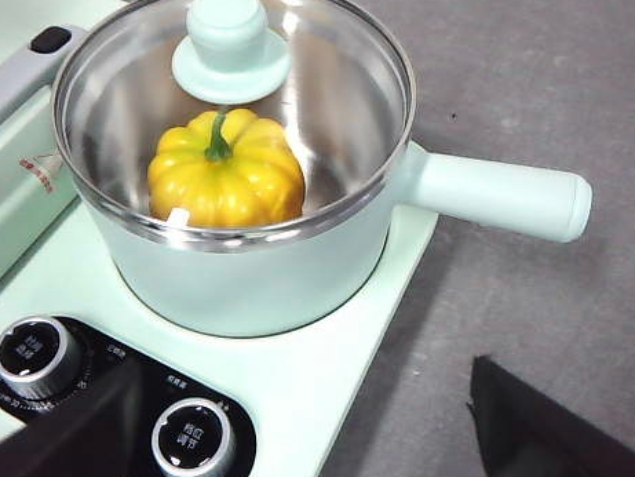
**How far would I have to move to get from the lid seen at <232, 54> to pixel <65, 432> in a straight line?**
7 inches

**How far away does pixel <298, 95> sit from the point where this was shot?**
13 inches

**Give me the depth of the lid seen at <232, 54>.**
10 inches

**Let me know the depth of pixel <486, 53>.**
20 inches

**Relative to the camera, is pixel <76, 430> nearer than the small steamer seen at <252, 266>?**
yes

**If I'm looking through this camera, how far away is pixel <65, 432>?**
4 inches

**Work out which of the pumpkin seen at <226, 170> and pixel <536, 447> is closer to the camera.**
pixel <536, 447>

